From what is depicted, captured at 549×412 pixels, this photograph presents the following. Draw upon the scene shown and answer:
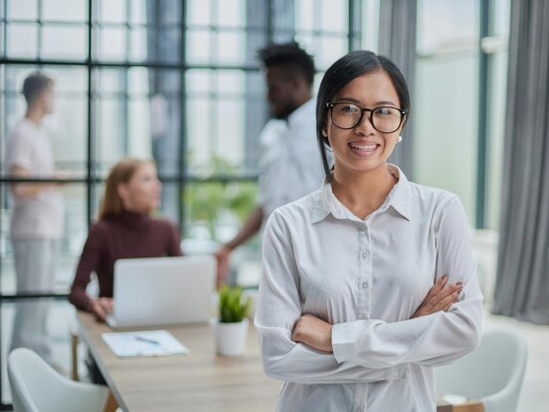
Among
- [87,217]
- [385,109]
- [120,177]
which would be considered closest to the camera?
[385,109]

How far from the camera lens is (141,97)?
15.6 ft

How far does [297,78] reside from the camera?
3923mm

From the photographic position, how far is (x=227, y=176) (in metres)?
4.88

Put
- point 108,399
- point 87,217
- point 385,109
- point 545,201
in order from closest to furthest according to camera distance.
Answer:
point 385,109
point 108,399
point 87,217
point 545,201

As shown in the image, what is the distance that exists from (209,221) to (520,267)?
307 centimetres

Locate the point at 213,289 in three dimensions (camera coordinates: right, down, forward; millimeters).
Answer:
(-237, 323, 3458)

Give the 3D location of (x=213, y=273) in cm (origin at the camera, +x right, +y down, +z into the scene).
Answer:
(-23, 25, 332)

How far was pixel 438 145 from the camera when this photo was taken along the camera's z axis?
9247mm

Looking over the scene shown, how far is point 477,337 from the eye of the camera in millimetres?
1760

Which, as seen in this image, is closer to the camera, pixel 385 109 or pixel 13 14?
pixel 385 109

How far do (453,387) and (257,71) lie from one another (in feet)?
7.94

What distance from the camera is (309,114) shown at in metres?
3.81

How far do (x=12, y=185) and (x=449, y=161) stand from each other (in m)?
5.60

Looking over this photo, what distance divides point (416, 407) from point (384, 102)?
2.02 feet

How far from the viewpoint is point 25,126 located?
444 cm

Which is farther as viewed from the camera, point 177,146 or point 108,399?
point 177,146

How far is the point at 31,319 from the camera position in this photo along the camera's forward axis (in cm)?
449

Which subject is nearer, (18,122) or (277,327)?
(277,327)

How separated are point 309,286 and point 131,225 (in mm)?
2193

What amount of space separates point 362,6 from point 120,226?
1918 mm

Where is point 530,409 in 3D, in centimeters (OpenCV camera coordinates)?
(132, 104, 460)

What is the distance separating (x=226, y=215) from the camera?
4.96 metres
